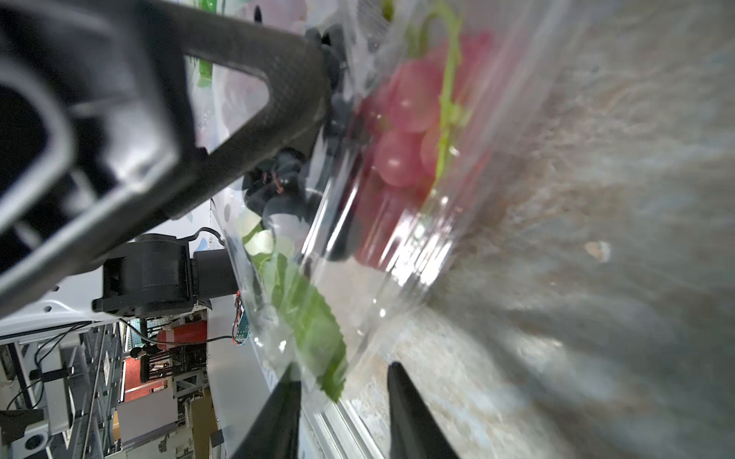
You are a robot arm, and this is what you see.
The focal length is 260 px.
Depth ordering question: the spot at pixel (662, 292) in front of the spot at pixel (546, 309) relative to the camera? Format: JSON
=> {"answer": true}
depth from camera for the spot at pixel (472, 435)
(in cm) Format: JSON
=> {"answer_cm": 11.7}
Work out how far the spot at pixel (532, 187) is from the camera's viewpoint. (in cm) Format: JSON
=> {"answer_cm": 9.4}
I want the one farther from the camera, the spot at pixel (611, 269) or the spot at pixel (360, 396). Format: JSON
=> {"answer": "spot at pixel (360, 396)"}
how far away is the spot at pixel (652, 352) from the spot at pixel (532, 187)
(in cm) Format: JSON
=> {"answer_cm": 5.5}
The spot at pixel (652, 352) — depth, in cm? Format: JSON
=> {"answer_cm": 7.3}
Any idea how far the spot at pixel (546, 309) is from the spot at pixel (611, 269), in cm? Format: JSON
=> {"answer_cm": 2.3}
